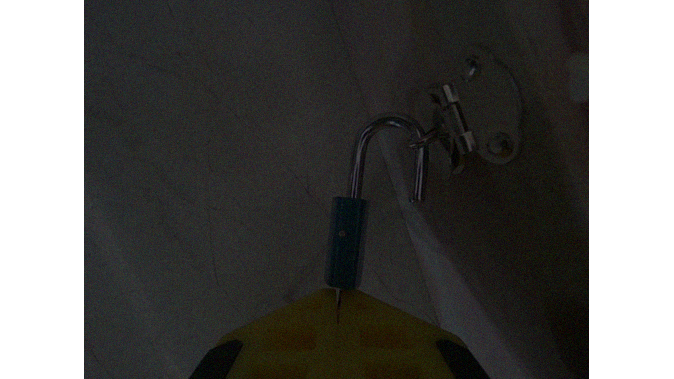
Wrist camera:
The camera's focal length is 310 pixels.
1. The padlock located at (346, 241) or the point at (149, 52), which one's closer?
padlock located at (346, 241)
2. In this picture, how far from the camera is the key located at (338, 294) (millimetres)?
88
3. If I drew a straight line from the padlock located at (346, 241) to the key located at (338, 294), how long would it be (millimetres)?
16
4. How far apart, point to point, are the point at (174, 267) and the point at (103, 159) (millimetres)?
50
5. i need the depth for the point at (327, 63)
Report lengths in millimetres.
135
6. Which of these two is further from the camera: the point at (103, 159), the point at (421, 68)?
point at (103, 159)
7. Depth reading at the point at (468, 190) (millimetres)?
79
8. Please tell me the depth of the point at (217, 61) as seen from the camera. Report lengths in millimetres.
128
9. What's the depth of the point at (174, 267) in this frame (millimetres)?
119
